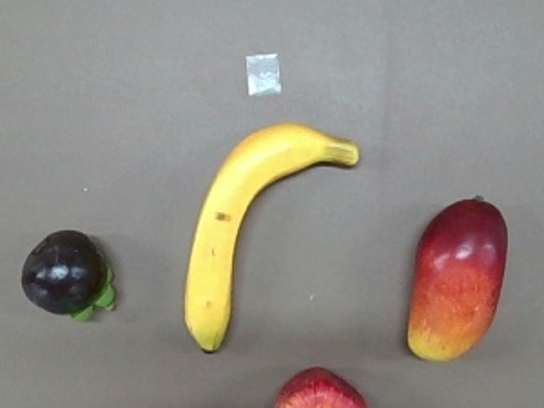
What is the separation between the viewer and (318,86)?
0.538 meters

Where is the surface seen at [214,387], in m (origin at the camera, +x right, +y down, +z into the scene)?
(-0.045, 0.146, 0.548)

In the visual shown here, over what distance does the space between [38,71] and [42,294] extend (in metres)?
0.173

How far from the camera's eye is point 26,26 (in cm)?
54.5

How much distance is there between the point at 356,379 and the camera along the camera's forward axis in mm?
543

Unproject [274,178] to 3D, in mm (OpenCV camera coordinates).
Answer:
(2, -17, 512)

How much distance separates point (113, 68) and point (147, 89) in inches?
1.21

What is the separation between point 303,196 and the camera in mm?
541

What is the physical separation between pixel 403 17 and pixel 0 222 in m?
0.346

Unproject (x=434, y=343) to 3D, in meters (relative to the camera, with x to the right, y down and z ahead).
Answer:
(0.116, 0.100, 0.495)

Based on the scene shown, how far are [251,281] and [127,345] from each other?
0.363 feet

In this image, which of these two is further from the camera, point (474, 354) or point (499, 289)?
point (474, 354)

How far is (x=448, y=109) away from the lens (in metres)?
0.534

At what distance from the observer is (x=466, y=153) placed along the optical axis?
0.534 m

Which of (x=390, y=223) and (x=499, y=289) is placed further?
(x=390, y=223)

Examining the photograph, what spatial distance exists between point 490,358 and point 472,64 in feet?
0.735

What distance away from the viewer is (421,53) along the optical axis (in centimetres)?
53.3

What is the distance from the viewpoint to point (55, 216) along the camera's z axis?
549 millimetres

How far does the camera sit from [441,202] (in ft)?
1.757

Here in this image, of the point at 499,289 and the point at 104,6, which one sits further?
the point at 104,6

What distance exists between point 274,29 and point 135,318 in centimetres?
24.6
